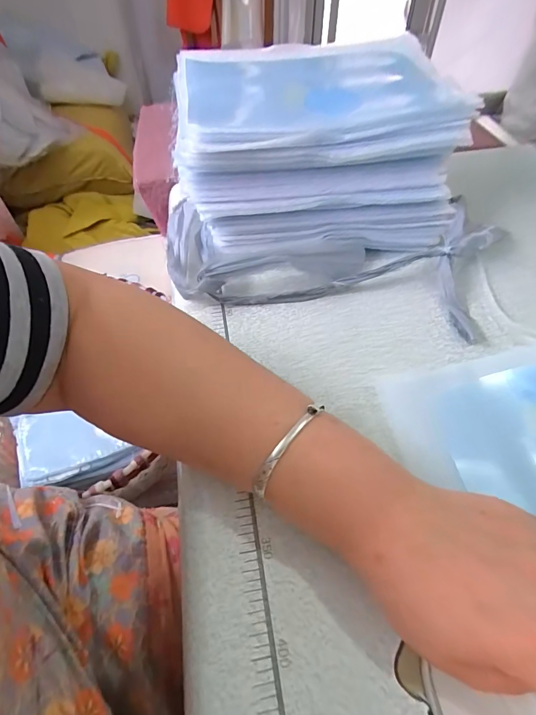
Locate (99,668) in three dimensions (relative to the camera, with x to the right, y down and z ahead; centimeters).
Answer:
(-14.5, 26.8, 32.9)

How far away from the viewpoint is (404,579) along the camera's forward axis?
0.173m

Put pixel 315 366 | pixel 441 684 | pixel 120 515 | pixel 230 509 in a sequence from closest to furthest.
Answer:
pixel 441 684
pixel 230 509
pixel 315 366
pixel 120 515

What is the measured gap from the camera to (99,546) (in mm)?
358

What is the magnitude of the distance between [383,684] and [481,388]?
0.645 ft

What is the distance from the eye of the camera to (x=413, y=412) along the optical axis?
281mm

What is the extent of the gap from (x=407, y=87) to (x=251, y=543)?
39.3 cm

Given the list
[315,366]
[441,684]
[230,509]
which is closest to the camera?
[441,684]

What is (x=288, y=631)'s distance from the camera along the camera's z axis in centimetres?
20.1

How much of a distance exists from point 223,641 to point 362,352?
21.7 cm

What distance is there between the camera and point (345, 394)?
0.290 m

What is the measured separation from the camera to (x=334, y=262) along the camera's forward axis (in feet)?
1.192

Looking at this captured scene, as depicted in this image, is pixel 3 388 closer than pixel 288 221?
Yes

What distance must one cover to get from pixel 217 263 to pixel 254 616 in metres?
0.263

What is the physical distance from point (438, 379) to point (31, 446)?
1.945 feet

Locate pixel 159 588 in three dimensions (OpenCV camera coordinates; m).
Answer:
(-0.099, 0.209, 0.346)

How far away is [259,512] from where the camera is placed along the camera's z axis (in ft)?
0.784

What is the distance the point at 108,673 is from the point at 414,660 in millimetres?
275

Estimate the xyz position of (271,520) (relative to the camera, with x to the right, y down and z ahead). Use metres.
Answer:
(0.002, 0.101, 0.237)

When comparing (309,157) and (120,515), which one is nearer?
(309,157)

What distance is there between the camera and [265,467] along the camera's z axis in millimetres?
198

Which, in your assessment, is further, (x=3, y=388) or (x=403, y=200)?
(x=403, y=200)

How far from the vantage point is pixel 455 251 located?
0.350 metres
